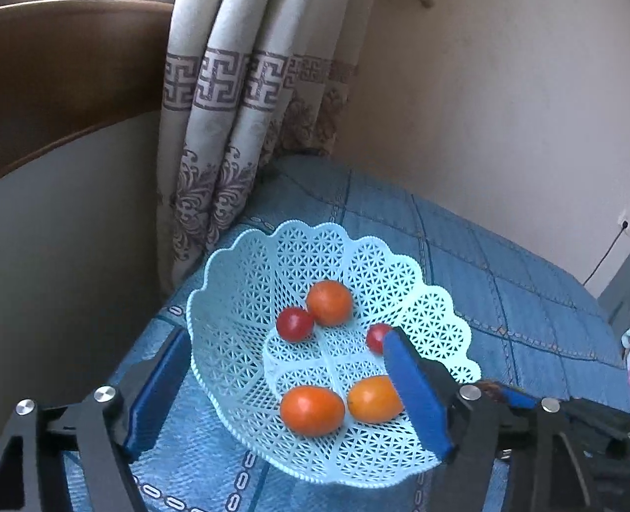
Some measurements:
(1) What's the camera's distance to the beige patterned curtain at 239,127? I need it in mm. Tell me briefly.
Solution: Around 234 mm.
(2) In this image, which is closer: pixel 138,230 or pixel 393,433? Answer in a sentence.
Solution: Pixel 393,433 is nearer.
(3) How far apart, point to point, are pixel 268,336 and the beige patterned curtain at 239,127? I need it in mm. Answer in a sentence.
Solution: The distance is about 174 mm.
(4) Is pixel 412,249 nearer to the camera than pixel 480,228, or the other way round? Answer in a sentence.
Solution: I'd say pixel 412,249.
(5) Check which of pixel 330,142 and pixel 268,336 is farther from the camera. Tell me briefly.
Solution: Pixel 330,142, I'd say.
